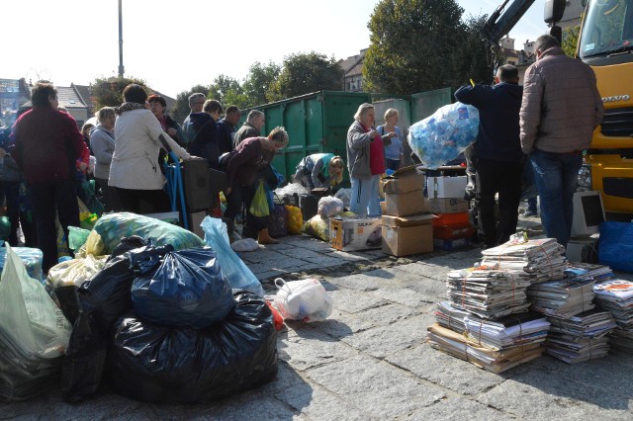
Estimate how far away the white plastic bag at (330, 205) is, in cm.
710.2
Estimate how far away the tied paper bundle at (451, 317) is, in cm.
329.1
